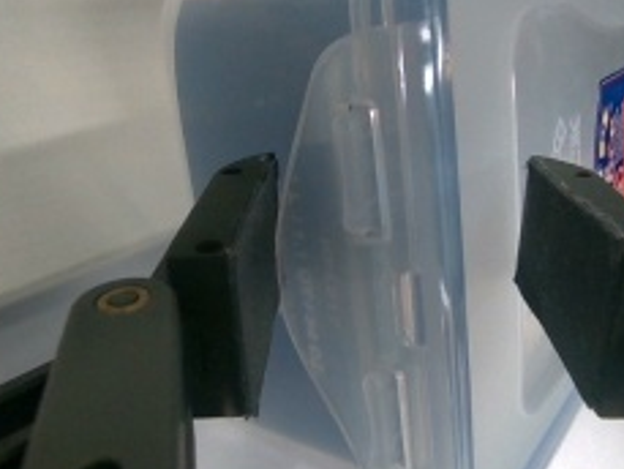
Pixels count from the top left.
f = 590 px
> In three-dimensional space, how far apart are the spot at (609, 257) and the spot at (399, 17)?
45 millimetres
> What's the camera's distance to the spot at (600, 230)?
79 millimetres
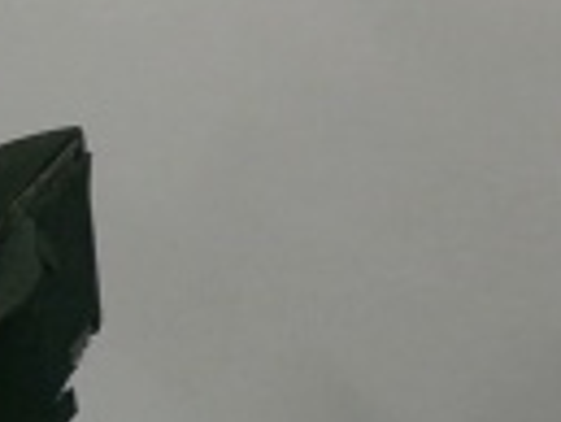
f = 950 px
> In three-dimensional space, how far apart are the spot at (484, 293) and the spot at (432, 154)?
33 millimetres
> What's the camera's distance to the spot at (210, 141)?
209 millimetres
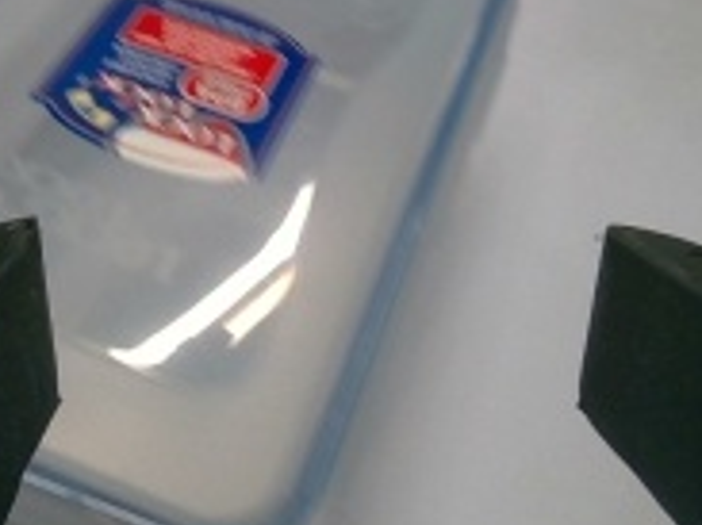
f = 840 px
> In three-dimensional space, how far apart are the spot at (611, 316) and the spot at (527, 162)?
192 millimetres
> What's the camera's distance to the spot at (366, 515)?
204 millimetres
